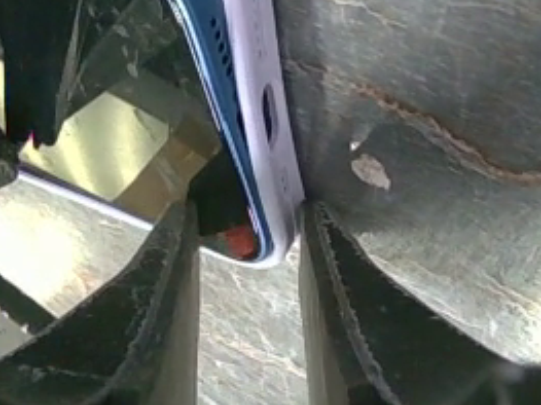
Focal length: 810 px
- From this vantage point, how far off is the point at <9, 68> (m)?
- 0.158 m
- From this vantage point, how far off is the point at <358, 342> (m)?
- 0.086 m
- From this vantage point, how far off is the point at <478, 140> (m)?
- 0.118 m
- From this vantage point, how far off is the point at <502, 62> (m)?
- 0.106 m
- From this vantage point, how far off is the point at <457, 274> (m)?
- 0.141 m
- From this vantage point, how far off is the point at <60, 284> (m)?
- 0.251 m
